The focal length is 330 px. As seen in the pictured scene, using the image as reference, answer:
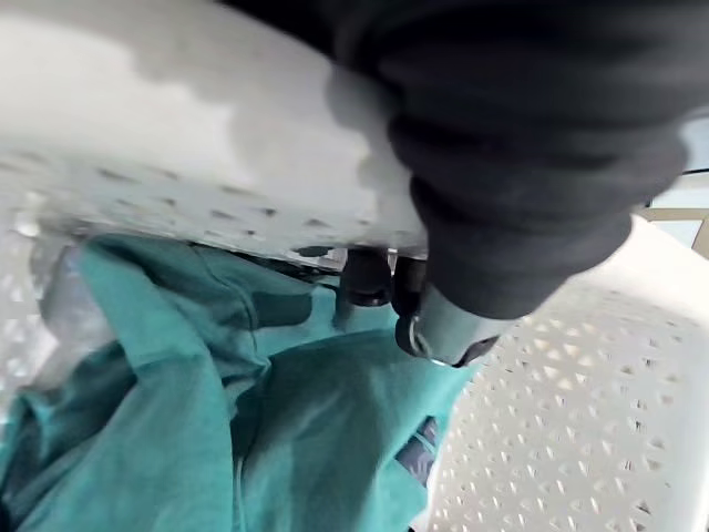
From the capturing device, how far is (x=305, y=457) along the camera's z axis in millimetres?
144

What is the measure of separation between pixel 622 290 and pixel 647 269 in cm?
1.5

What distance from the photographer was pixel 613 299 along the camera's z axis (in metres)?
0.148

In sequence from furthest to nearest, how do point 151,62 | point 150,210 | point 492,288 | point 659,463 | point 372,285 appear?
point 659,463 → point 372,285 → point 150,210 → point 492,288 → point 151,62

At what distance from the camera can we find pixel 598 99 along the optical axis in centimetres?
4.0

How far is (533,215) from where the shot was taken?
52 millimetres

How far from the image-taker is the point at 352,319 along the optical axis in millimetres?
165

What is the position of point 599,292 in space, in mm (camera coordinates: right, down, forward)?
(96, 7, 134)

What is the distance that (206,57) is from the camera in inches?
1.79

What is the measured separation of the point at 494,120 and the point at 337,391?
0.445ft

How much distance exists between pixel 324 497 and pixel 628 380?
155mm

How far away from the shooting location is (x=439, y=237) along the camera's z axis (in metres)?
0.067

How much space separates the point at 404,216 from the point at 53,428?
179 millimetres

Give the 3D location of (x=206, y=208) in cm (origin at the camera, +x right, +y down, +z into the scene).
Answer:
(-3.7, -1.6, 8.0)

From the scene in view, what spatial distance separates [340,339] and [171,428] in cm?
7.9

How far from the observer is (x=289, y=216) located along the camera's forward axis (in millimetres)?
78

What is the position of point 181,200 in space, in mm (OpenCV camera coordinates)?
(-40, -17, 75)

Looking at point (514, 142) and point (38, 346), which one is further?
point (38, 346)

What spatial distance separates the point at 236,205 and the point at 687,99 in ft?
0.249

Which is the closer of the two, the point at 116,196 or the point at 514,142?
the point at 514,142

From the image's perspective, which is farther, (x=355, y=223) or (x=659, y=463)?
(x=659, y=463)

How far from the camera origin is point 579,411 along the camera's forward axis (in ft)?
0.560

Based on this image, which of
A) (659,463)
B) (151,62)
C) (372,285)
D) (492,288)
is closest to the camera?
(151,62)
